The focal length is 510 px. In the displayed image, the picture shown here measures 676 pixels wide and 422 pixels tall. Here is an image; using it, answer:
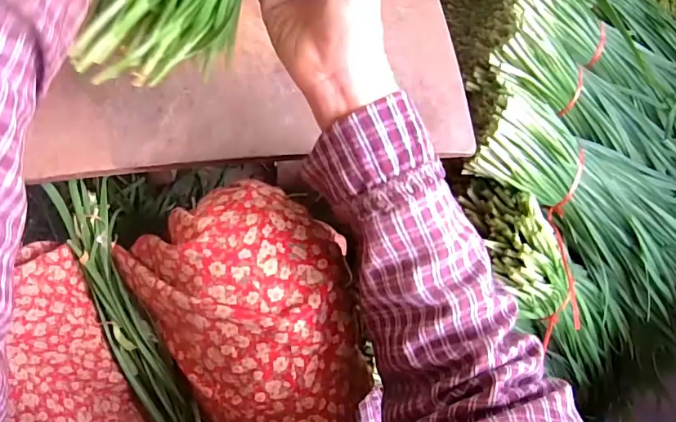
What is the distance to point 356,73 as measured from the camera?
10.35 inches

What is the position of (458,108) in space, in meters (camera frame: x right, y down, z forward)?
(0.110, -0.092, 0.438)

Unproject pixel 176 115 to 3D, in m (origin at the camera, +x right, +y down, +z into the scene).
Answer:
(-0.129, -0.080, 0.392)

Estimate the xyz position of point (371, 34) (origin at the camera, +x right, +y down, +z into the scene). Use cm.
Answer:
(2.1, -9.7, 26.6)

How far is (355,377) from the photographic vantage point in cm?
38.6

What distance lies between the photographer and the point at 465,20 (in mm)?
700

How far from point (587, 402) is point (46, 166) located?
71.8 centimetres

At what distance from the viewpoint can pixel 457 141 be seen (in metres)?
0.427

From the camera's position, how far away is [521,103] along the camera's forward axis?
0.442 meters

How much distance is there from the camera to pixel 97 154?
0.374 metres

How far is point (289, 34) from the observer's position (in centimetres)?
27.4

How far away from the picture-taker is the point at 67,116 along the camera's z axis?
380mm

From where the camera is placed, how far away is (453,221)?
11.62 inches
